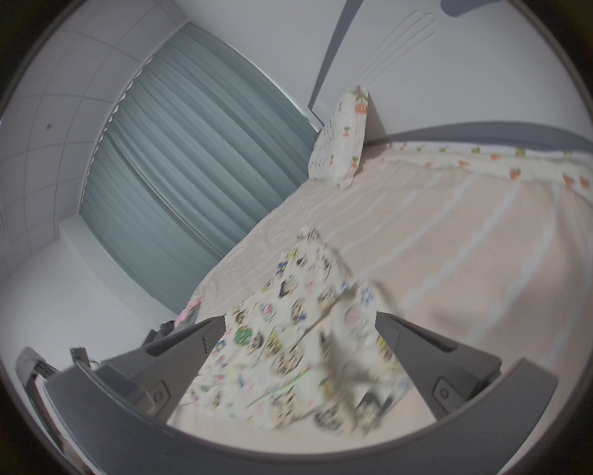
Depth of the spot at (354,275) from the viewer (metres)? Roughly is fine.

The depth is 0.24 m.

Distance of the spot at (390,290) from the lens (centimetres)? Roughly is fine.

Roughly 18 cm.

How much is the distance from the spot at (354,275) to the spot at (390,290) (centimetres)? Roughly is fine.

Close to 7 cm.

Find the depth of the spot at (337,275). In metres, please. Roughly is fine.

About 0.24 m.

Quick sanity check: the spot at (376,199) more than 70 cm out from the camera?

no

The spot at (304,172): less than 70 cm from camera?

no

